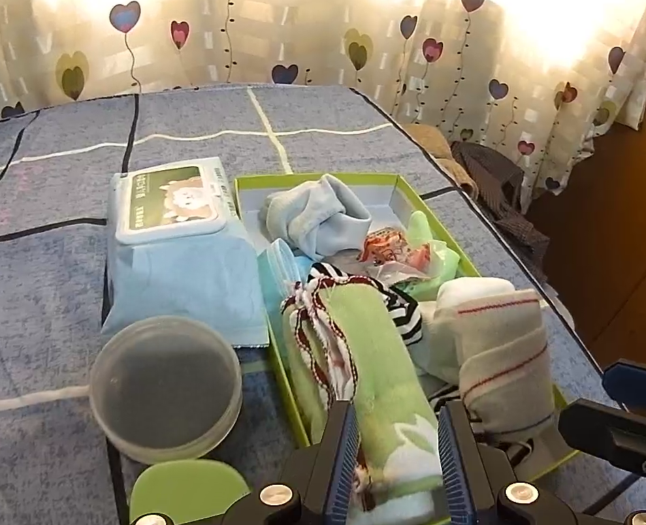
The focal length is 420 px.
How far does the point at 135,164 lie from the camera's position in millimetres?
395

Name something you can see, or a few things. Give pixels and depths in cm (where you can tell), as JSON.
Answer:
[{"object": "blue checked bed", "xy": [22, 274]}, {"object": "green box", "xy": [288, 389], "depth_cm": 19.8}]

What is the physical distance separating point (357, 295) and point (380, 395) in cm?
5.5

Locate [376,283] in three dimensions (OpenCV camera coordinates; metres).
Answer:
(0.031, 0.012, 0.241)

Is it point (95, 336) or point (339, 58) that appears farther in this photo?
point (339, 58)

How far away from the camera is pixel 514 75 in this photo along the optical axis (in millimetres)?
793

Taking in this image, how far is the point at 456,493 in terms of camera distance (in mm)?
78

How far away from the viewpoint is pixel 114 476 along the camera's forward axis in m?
0.18

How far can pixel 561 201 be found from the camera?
960 millimetres

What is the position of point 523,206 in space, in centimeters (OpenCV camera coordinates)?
(52.3, -15.9, 101.5)

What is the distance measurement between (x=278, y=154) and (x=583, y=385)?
363mm

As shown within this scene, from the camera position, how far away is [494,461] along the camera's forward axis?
0.268 ft

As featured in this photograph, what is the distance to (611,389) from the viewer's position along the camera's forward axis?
14.0 centimetres

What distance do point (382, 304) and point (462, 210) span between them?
8.45 inches

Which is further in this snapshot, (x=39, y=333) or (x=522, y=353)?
(x=39, y=333)

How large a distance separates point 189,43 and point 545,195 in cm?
92.9

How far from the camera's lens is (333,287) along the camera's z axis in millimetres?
213

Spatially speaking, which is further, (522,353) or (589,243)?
(589,243)
